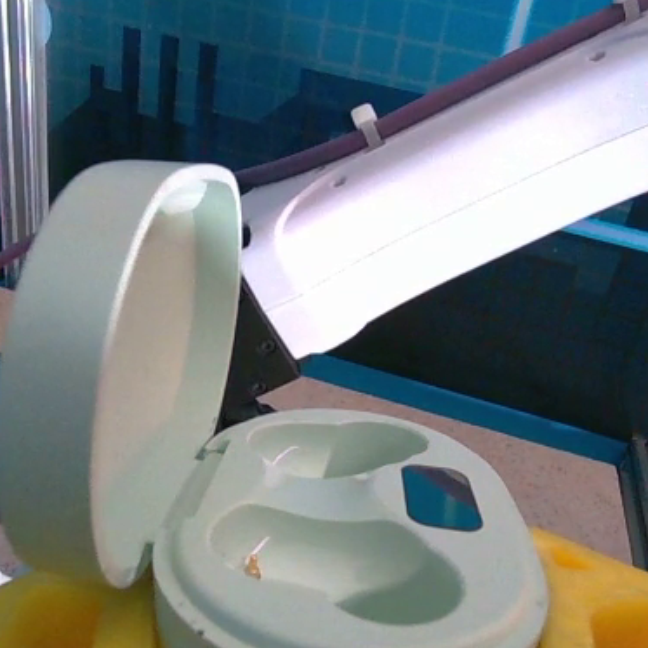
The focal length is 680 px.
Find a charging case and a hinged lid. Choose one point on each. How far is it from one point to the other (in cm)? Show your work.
Charging case: pixel (351, 586), depth ≈ 6.7 cm
Hinged lid: pixel (58, 443), depth ≈ 5.0 cm
Difference in the image plane ≈ 2.8 cm
Depth difference = 6.7 − 5.0 = 1.7 cm
Distance = √(difference in the image plane² + depth difference²) = √(2.8² + 1.7²) = 3.3 cm
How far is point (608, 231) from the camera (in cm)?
64.0
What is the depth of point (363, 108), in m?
0.240
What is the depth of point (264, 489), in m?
0.076
